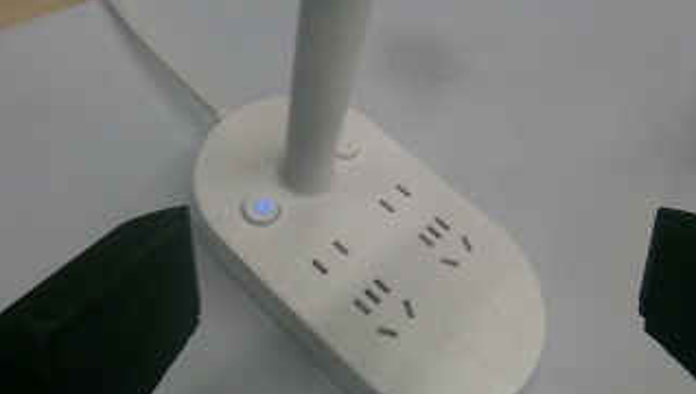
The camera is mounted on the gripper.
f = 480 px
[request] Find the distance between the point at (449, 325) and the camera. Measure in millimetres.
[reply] 195
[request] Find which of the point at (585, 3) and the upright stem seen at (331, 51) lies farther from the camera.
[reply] point at (585, 3)
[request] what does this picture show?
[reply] A white oval socket base with an upright post and a blue-lit power button on a pale surface, seen between two dark gripper fingers.
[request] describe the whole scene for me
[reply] A white, rounded power strip base with several outlet slots sits on a pale surface, with a white post rising from it and a cable running off the back. One of its round buttons is lit blue. Two dark gripper fingers show at the left and right edges, open and not holding anything.
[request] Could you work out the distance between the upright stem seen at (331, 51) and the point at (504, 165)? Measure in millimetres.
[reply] 173
